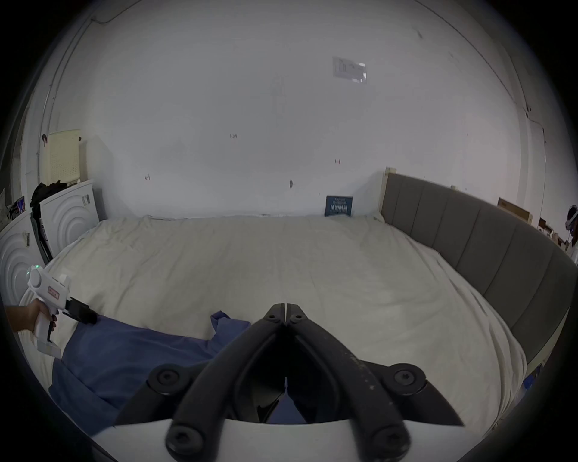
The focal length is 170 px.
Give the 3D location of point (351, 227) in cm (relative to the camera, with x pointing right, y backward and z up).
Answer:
(31.3, -81.8, 1.9)

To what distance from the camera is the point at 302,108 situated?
794 millimetres

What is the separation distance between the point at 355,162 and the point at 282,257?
0.76 m

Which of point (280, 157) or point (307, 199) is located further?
point (307, 199)

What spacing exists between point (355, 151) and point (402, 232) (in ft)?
1.79

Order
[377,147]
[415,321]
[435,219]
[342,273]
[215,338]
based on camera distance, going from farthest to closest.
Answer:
[377,147] > [435,219] > [342,273] > [415,321] > [215,338]

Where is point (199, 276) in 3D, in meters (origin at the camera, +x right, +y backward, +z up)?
(-0.256, -0.433, -0.128)

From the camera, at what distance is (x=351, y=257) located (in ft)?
1.83

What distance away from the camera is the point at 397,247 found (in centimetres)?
60.7

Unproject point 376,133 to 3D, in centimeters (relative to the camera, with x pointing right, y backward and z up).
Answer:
(54.5, -86.1, 61.3)

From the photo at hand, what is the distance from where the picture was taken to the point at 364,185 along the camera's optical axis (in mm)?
994

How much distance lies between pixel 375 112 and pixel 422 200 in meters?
0.64

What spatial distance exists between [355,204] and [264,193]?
578 millimetres

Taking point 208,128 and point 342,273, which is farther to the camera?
point 208,128

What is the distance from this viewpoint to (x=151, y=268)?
1.405ft

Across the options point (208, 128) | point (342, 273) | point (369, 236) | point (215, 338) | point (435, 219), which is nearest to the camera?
point (215, 338)

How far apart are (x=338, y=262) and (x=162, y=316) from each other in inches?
20.40

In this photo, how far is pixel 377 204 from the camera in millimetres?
1048

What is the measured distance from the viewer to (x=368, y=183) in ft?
3.25

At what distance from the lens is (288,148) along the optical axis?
0.88 m

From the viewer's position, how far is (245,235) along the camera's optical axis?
702 mm

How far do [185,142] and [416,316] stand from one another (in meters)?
1.28
